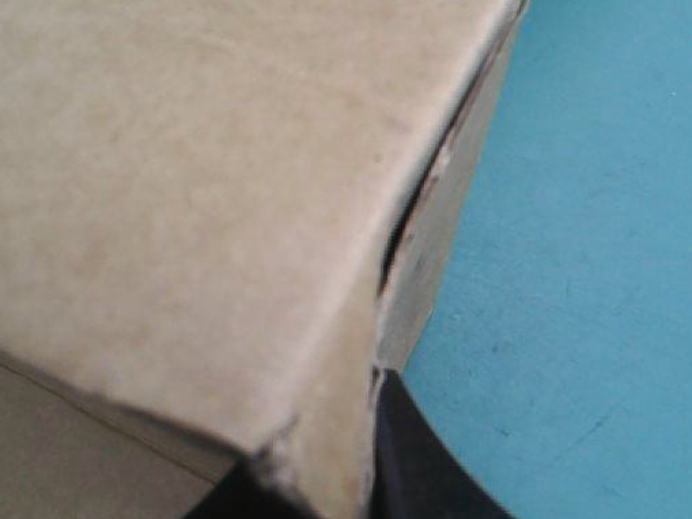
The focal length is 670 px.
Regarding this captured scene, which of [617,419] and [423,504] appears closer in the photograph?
[423,504]

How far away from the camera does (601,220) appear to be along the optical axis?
28.7 cm

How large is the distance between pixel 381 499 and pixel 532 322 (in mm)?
206

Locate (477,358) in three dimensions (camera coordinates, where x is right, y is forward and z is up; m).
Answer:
(0.053, 0.273, -0.040)

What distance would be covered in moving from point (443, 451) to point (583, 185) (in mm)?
226

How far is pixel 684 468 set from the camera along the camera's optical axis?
0.260 meters

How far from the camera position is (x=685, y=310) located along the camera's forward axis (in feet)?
0.902

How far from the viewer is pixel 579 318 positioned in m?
0.276

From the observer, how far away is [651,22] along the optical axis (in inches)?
12.30

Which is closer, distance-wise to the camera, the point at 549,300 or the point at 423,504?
the point at 423,504

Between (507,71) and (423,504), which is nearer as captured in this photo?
(423,504)

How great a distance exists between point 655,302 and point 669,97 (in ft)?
0.311

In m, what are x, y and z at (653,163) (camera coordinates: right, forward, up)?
(0.133, 0.293, 0.042)

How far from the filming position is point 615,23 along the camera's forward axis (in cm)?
31.3

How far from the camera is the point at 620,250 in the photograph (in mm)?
283

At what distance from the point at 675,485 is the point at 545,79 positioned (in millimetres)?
177

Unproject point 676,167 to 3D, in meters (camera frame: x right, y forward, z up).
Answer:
(0.142, 0.292, 0.040)

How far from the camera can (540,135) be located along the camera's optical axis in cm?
29.9

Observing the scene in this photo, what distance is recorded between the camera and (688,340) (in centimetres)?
27.2

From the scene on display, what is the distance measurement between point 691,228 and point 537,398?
0.098 m
